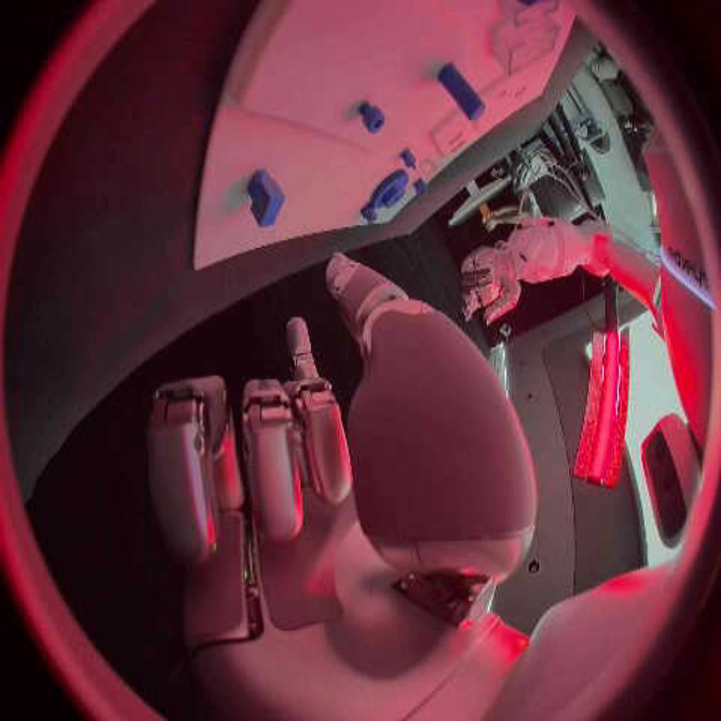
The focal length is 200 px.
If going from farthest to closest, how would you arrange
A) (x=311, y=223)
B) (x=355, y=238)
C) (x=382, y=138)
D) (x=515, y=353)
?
(x=515, y=353), (x=355, y=238), (x=311, y=223), (x=382, y=138)

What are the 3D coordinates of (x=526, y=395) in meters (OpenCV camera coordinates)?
(1.664, 0.277, 1.549)

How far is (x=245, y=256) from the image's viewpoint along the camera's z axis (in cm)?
18.4

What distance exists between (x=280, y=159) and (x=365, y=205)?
180 millimetres

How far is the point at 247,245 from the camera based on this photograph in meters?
0.164

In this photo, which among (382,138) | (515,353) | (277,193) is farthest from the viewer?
(515,353)

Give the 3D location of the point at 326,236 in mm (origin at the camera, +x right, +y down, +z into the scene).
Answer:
(-43, -151, 285)

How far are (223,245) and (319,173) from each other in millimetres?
95

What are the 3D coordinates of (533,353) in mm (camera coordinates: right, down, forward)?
(1998, -58, 1751)

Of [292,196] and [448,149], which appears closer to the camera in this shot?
[292,196]

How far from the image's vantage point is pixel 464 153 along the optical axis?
278 mm

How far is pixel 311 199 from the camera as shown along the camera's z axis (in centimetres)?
17.2

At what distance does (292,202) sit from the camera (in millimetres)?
156

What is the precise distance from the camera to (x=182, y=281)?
0.441ft

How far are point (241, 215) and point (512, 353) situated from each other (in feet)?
9.015

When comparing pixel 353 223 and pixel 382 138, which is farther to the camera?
pixel 353 223

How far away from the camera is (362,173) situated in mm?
184

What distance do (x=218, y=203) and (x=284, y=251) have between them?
5.55 inches

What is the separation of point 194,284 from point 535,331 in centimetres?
297.3

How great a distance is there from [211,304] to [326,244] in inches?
7.57

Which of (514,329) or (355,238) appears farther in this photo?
(514,329)

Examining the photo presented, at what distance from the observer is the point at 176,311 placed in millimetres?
157

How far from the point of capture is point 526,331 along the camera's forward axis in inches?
79.53
